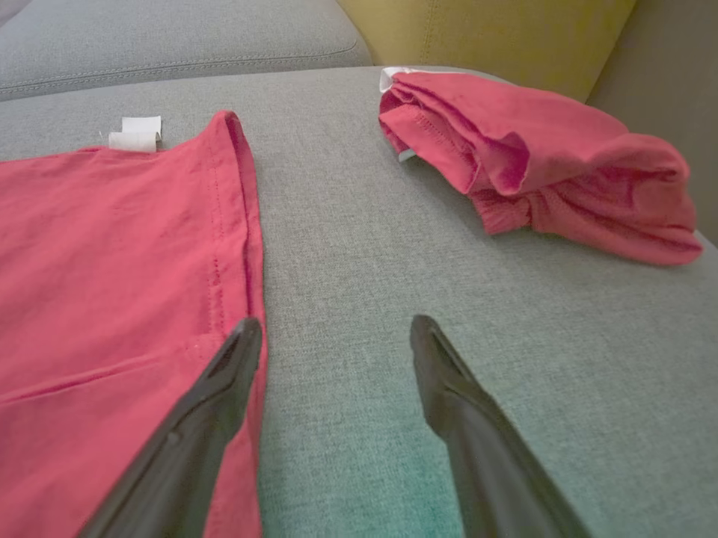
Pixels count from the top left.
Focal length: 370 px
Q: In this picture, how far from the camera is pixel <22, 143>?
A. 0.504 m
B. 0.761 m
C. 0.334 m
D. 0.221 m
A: D
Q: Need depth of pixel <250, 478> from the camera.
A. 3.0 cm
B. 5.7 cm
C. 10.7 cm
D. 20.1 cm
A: C
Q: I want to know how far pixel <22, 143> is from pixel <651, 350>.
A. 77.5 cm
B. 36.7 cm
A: B
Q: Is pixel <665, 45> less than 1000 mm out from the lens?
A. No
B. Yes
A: B
